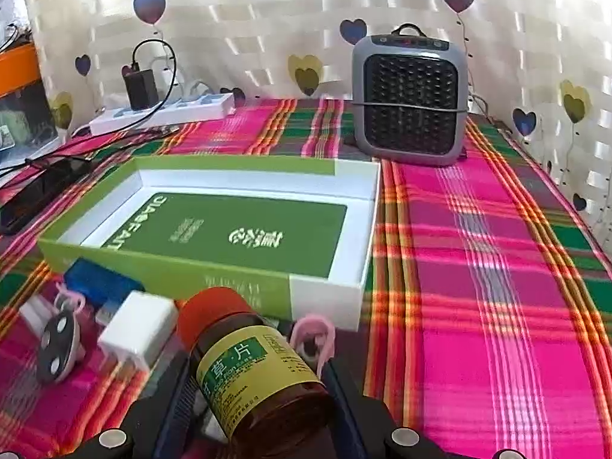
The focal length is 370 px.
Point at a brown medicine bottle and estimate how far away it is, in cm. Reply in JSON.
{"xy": [268, 401], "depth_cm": 8.9}
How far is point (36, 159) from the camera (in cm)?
54.0
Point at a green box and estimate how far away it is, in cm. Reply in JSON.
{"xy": [281, 295], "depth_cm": 19.6}
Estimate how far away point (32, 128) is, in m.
0.575
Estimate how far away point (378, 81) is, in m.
0.303
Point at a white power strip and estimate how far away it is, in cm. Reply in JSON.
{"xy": [212, 105], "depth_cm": 51.5}
